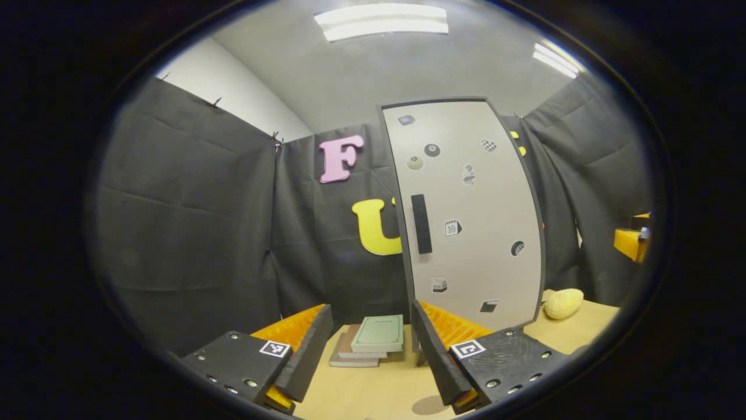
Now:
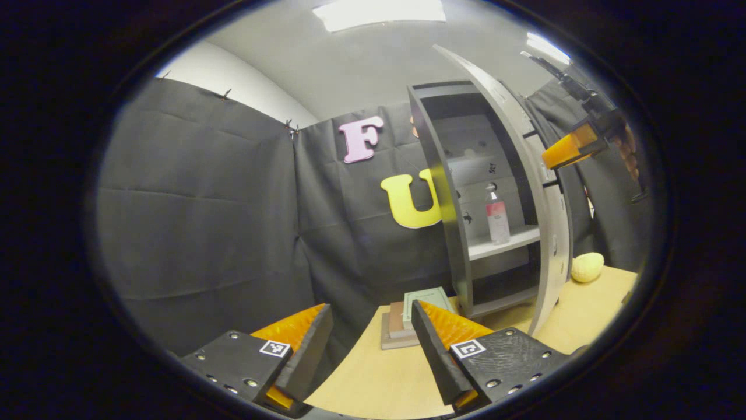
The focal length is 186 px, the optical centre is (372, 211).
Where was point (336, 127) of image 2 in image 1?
[317, 144]
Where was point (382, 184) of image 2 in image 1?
[354, 207]
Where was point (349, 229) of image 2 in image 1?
[317, 249]
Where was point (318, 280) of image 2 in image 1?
[285, 294]
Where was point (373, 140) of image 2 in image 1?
[350, 160]
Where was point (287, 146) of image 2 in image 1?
[269, 160]
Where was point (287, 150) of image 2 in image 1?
[268, 164]
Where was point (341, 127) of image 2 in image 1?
[322, 144]
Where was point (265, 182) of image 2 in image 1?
[242, 196]
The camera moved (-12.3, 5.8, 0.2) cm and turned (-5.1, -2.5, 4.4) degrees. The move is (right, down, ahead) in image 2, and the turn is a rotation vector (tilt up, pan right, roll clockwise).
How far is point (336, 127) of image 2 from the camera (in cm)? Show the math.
In image 1: (317, 144)
Lens distortion: too large to triangulate
Depth by eye ~ 123.4 cm
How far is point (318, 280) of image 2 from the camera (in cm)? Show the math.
In image 1: (285, 294)
Lens distortion: too large to triangulate
Depth by eye ~ 102.2 cm
